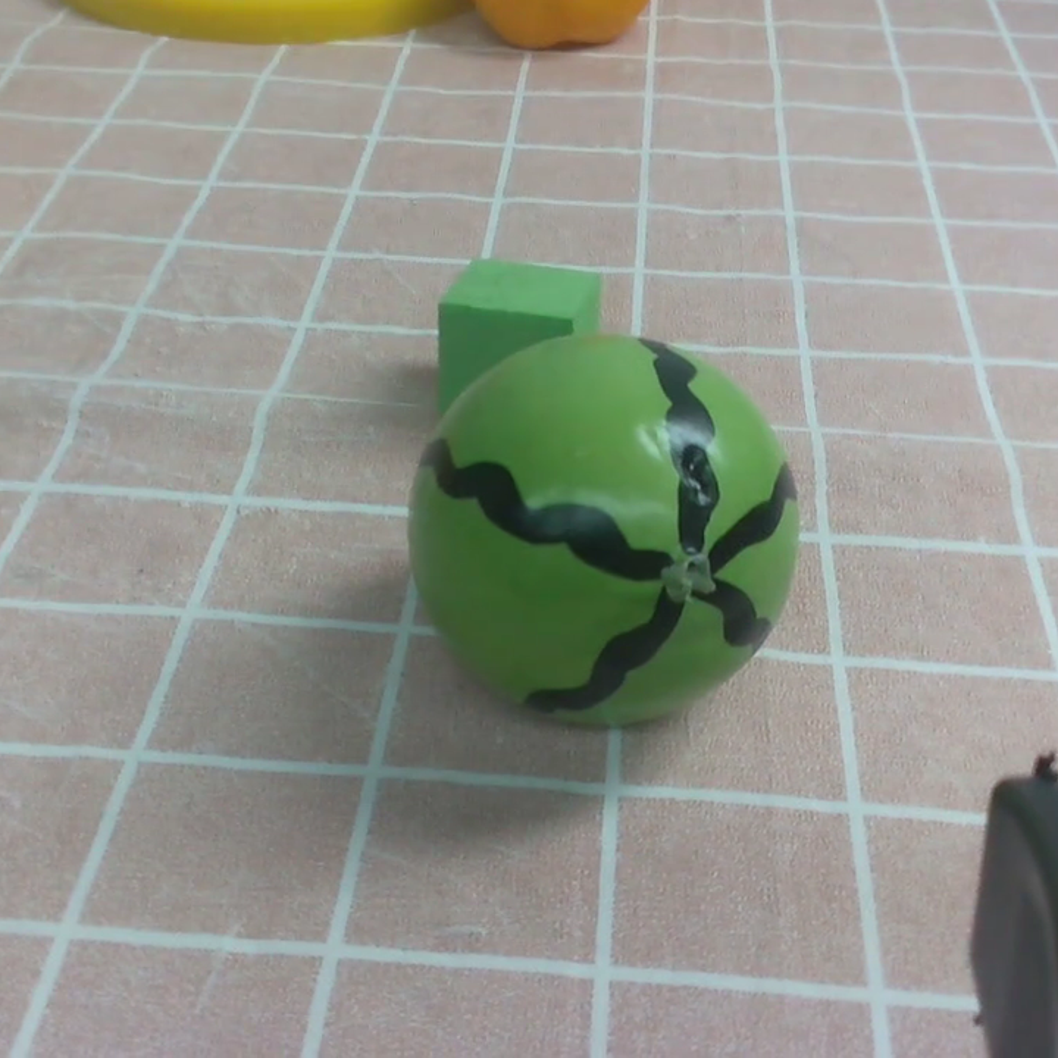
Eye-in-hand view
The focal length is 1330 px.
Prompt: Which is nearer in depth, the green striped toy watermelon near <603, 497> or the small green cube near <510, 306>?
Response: The green striped toy watermelon

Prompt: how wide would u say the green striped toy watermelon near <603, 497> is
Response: 6.3 cm

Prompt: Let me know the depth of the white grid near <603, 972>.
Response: 21.0 cm

